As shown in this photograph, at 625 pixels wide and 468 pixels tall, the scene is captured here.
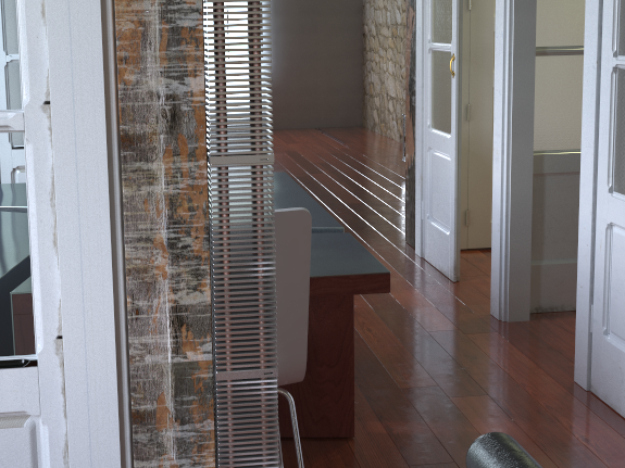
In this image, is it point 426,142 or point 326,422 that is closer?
point 326,422

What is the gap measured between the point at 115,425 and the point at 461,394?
194 cm

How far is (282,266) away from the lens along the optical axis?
2160mm

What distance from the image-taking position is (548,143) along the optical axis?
4.27 m

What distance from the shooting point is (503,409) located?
11.1 ft

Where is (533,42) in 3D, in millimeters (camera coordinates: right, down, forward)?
(920, -800, 4043)

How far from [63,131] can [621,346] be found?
2267mm

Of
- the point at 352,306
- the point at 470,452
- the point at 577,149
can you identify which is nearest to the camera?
the point at 470,452

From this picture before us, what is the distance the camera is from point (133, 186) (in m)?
1.68

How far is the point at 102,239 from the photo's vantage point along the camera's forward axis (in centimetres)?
170

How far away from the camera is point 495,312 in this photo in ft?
14.3

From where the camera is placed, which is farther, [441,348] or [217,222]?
[441,348]

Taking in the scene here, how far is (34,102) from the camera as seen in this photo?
1.64 metres

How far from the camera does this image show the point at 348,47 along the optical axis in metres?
11.5

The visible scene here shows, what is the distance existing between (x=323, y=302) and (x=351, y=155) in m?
6.32

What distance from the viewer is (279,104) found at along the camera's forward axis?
11.5m

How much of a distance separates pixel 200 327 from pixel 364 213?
488cm

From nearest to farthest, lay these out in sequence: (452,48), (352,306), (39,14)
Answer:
1. (39,14)
2. (352,306)
3. (452,48)

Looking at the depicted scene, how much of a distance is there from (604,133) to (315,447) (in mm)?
1412

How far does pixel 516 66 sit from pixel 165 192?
268 centimetres

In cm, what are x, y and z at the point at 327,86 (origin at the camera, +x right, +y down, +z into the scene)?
(18, -178, 1152)

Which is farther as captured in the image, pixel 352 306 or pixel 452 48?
pixel 452 48

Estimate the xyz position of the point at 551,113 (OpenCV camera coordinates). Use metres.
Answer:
(1.04, -0.53, 4.24)
